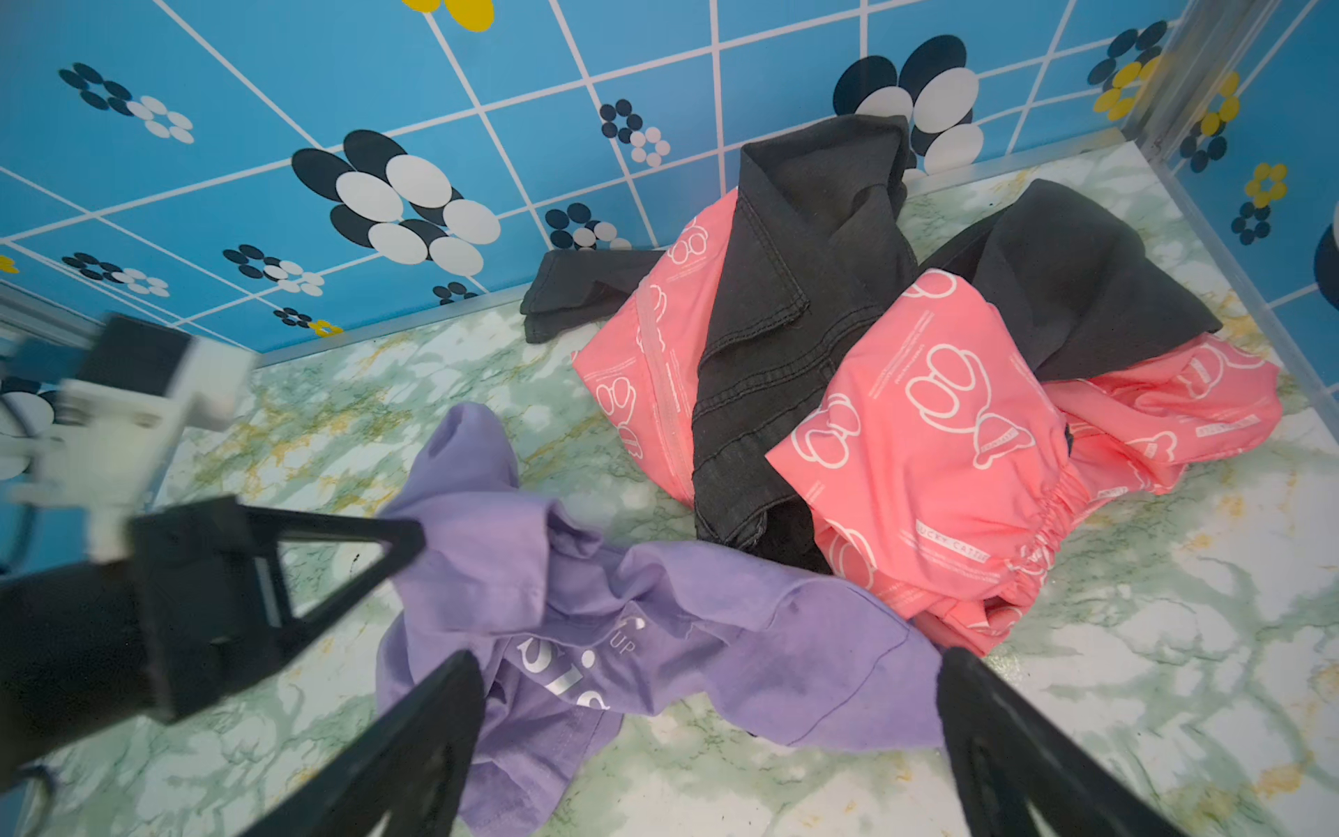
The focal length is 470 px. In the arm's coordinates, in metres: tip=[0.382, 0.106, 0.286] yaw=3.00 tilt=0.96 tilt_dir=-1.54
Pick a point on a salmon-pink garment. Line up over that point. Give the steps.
Salmon-pink garment: pixel (639, 361)
Spot straight below the gripper: (780, 664)
Offset right in the image ≈ -0.102 m
Offset up in the image ≈ 0.214 m
Image right, in the arm's axes = (cos(yaw), sin(yaw)) = (cos(3.00), sin(3.00)) = (-0.990, 0.141)
Image up, in the arm's axes = (-sin(yaw), cos(yaw)) = (-0.141, -0.990)
Move = offset right · image right + offset up · image up = -0.102 · (-0.990, 0.141) + 0.214 · (-0.141, -0.990) = (0.071, -0.226) m
New position = tip + move = (0.382, 0.106) + (0.071, -0.226) = (0.453, -0.120) m
Length of the move = √(0.071² + (-0.226)²) = 0.237 m
Already lined up (within 0.02 m)? 0.237 ≥ 0.02, so no
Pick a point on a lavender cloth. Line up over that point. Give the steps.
Lavender cloth: pixel (602, 632)
Spot straight below the gripper: (780, 664)
Offset right in the image ≈ -0.116 m
Offset up in the image ≈ 0.017 m
Image right, in the arm's axes = (cos(yaw), sin(yaw)) = (cos(3.00), sin(3.00)) = (-0.990, 0.141)
Image up, in the arm's axes = (-sin(yaw), cos(yaw)) = (-0.141, -0.990)
Move = offset right · image right + offset up · image up = -0.116 · (-0.990, 0.141) + 0.017 · (-0.141, -0.990) = (0.112, -0.033) m
New position = tip + move = (0.382, 0.106) + (0.112, -0.033) = (0.494, 0.073) m
Length of the move = √(0.112² + (-0.033)²) = 0.117 m
Already lined up (within 0.02 m)? 0.117 ≥ 0.02, so no
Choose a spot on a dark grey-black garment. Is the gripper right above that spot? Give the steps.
Dark grey-black garment: pixel (583, 286)
Spot straight below the gripper: (780, 664)
Offset right in the image ≈ -0.181 m
Offset up in the image ≈ 0.329 m
Image right, in the arm's axes = (cos(yaw), sin(yaw)) = (cos(3.00), sin(3.00)) = (-0.990, 0.141)
Image up, in the arm's axes = (-sin(yaw), cos(yaw)) = (-0.141, -0.990)
Move = offset right · image right + offset up · image up = -0.181 · (-0.990, 0.141) + 0.329 · (-0.141, -0.990) = (0.133, -0.351) m
New position = tip + move = (0.382, 0.106) + (0.133, -0.351) = (0.515, -0.245) m
Length of the move = √(0.133² + (-0.351)²) = 0.375 m
Lined up (within 0.02 m)? 0.375 ≥ 0.02, so no
